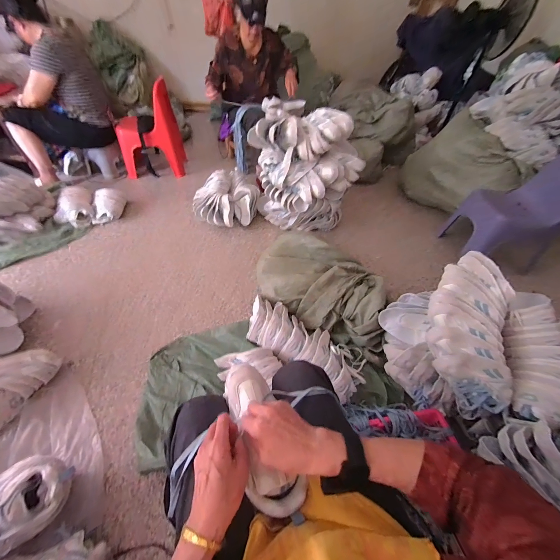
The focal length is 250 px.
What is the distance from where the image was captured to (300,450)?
1.132ft

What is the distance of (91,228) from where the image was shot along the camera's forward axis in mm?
1544

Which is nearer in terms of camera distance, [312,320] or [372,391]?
[372,391]

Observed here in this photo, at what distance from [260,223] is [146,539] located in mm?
1487

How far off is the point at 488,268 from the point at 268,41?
190.3 cm

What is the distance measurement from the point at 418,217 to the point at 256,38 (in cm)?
161.0

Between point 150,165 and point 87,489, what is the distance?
1.998 m

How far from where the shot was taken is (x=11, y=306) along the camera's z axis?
0.907 m

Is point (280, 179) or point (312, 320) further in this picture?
point (280, 179)

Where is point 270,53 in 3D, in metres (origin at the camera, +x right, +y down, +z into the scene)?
(-0.065, -1.539, 1.711)

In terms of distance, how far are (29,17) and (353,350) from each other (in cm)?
249.9

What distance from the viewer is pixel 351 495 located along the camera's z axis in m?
0.393

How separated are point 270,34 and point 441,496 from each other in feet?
7.557

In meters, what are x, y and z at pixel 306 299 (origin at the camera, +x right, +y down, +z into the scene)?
(0.117, 0.084, 1.103)

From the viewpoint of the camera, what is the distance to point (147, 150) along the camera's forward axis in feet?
6.243

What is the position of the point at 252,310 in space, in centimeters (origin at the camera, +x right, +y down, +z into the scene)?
(-12.8, 14.5, 117.7)

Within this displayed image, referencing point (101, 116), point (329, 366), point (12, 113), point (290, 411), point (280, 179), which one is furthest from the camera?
point (101, 116)

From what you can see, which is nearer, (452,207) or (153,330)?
(153,330)

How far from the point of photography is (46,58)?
146.6 cm

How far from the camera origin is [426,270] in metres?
1.477

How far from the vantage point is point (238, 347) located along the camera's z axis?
101.7 cm

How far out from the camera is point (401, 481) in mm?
321

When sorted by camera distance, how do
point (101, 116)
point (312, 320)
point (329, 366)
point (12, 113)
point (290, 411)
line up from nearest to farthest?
point (290, 411)
point (329, 366)
point (312, 320)
point (12, 113)
point (101, 116)
